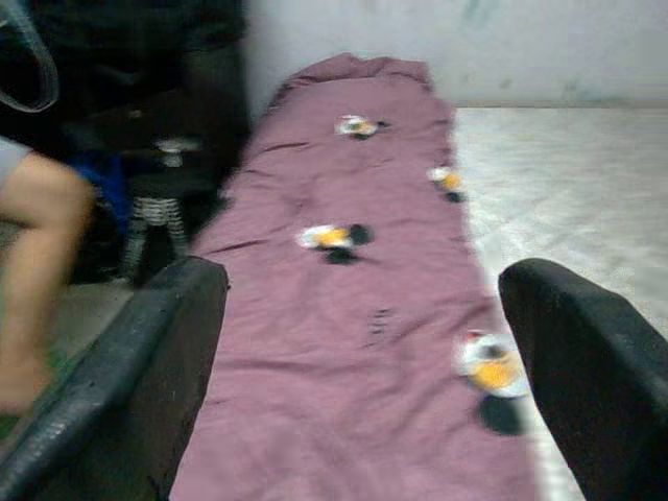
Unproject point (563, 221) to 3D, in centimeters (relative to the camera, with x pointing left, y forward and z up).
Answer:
(-41.2, 77.1, 4.3)

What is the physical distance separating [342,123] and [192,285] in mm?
1040

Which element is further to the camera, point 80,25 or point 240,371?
point 80,25

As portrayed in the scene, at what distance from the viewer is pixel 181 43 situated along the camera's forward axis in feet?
3.021

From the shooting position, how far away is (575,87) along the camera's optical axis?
1224mm

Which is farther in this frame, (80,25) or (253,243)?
(80,25)

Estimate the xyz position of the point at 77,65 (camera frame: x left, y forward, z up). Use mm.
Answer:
(590, 972, 412)

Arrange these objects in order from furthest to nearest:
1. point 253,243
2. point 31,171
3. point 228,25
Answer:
point 228,25 > point 31,171 > point 253,243

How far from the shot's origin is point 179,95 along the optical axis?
1016 mm

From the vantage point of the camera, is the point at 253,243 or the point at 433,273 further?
the point at 253,243

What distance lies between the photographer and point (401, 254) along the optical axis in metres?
0.679

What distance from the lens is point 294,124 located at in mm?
1058

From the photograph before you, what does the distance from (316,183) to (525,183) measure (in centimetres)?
43.5

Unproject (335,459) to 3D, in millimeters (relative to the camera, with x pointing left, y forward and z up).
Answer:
(0, 380, -192)

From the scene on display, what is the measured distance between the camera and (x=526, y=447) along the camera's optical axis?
43.1 centimetres

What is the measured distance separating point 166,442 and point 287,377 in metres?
0.448

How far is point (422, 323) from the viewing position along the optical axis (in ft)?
1.817

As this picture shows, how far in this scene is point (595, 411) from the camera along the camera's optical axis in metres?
0.069

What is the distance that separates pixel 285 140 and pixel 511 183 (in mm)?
518

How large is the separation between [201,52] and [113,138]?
0.345 meters

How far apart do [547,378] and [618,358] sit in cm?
2.3

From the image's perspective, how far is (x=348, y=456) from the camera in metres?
0.380

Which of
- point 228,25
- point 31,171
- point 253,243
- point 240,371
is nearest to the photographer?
point 240,371
